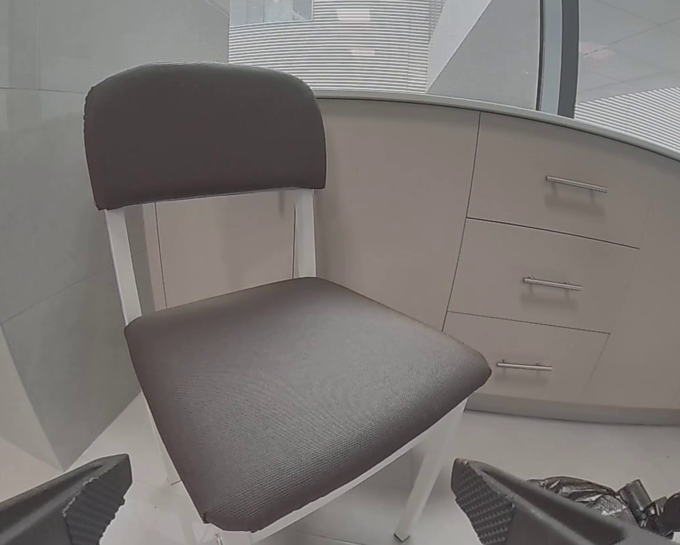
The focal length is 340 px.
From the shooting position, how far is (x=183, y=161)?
1.419 feet

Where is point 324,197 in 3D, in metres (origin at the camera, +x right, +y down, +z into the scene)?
(-0.033, -0.165, 0.757)

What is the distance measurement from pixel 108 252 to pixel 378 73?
3.401 ft

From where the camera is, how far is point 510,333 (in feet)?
2.660

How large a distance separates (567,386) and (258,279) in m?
0.878

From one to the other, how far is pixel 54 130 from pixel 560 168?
1.014 metres

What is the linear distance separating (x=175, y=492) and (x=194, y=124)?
2.352ft

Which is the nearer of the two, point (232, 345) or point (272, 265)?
point (232, 345)

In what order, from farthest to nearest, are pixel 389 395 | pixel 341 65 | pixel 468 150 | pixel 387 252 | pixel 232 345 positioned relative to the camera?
pixel 341 65 > pixel 387 252 > pixel 468 150 > pixel 232 345 > pixel 389 395

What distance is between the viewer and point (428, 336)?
44.9 cm

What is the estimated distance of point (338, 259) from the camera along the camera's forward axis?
31.57 inches

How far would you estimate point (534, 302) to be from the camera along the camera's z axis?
77.5cm

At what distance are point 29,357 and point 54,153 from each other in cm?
39.8

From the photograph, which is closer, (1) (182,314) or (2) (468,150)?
(1) (182,314)

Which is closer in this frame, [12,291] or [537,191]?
[12,291]

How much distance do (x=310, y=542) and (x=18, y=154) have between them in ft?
2.926

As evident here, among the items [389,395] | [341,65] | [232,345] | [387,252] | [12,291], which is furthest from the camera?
[341,65]

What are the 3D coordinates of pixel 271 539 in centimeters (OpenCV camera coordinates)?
(-11.6, 51.3, 54.2)

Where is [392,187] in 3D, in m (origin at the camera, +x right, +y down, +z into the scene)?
(0.114, -0.180, 0.733)

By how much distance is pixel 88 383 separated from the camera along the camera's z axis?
2.107 feet

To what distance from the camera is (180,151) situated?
42.7 cm

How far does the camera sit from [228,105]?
0.462 m

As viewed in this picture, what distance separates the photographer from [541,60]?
103.7 centimetres
